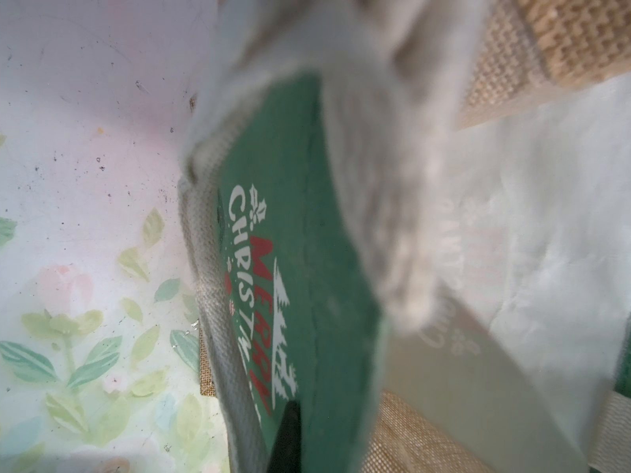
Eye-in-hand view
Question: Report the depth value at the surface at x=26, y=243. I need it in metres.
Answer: 0.192

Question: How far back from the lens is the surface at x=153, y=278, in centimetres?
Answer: 22.8

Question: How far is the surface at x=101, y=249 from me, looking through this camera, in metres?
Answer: 0.211

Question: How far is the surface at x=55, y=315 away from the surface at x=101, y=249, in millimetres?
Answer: 62

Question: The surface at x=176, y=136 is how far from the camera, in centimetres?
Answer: 22.1

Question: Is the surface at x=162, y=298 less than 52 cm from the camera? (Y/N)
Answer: Y

